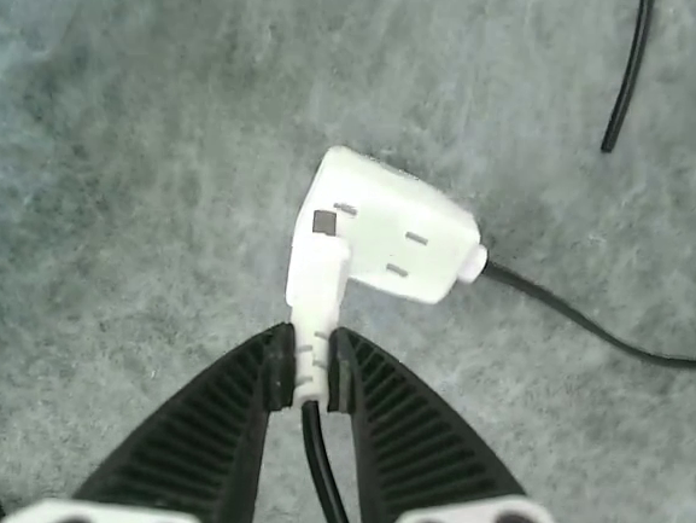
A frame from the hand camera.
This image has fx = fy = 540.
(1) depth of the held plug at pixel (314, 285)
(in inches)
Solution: 5.6
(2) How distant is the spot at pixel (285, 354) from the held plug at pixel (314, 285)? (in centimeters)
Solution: 2.4
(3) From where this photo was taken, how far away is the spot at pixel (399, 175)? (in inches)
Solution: 6.1
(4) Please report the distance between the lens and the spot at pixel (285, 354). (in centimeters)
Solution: 12.4
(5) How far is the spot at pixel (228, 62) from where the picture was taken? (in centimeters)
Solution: 15.0
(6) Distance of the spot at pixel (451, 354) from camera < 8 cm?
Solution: no
